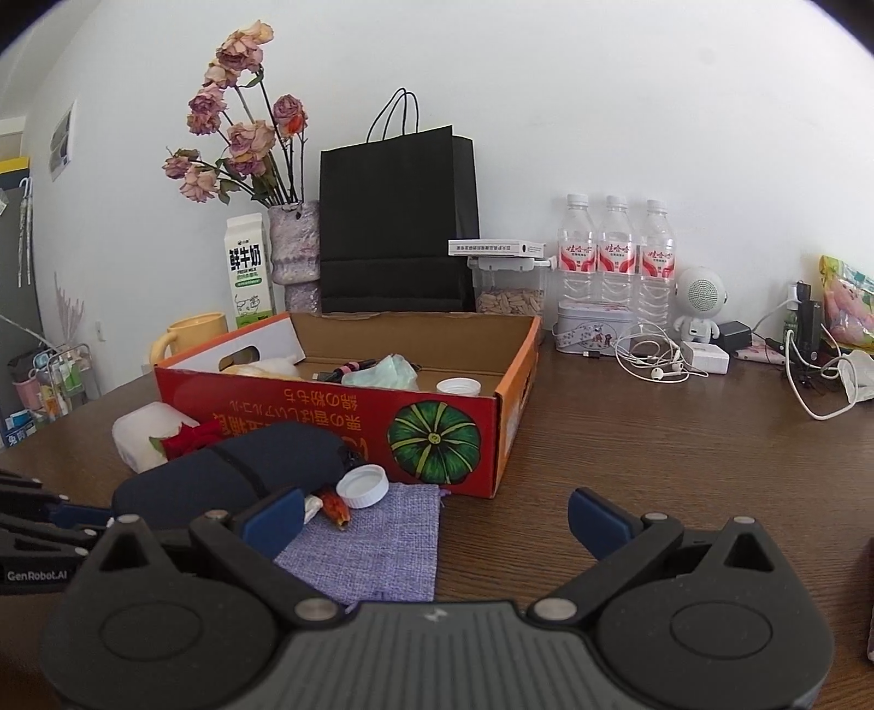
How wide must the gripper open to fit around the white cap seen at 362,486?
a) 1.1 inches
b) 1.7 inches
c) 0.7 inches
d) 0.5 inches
a
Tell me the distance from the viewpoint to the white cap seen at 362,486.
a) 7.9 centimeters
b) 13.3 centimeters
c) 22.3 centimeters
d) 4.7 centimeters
c
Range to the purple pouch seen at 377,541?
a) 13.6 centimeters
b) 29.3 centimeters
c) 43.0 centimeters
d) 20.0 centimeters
d
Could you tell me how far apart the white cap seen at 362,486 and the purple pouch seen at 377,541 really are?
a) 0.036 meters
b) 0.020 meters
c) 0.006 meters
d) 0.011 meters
a
